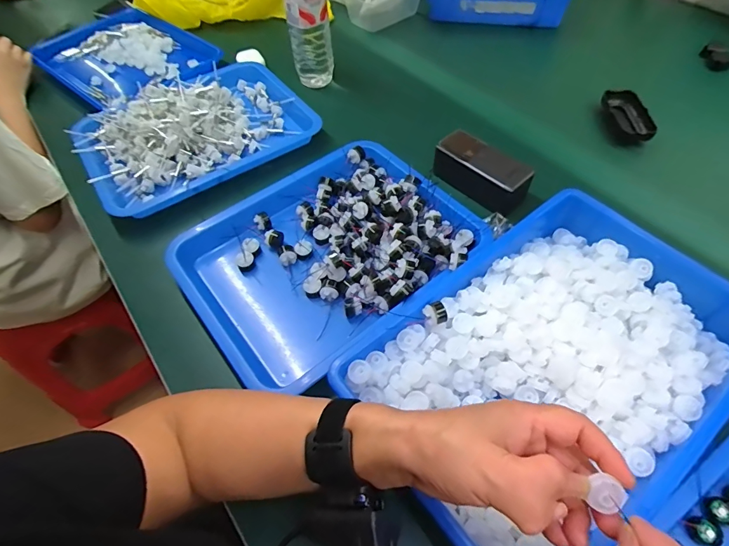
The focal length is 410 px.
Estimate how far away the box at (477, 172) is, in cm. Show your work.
Edge pixels: (435, 148), (525, 196)
Real span: about 13.8 cm
Apparent span = sqrt((525 - 435)^2 + (196 - 148)^2) = 102 px
Distance from the camera = focal length * real span / apparent span = 410 * 13.8 / 102 = 55.5 cm
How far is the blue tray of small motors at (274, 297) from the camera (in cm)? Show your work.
Edge pixels: (235, 375), (453, 198)
Real span: about 34.3 cm
Apparent span = sqrt((453 - 235)^2 + (375 - 198)^2) = 281 px
Distance from the camera = focal length * real span / apparent span = 410 * 34.3 / 281 = 50.0 cm
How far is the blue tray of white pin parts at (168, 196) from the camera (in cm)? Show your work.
Edge pixels: (94, 190), (301, 98)
Real span: about 35.2 cm
Apparent span = sqrt((301 - 94)^2 + (190 - 98)^2) = 227 px
Distance from the camera = focal length * real span / apparent span = 410 * 35.2 / 227 = 63.6 cm
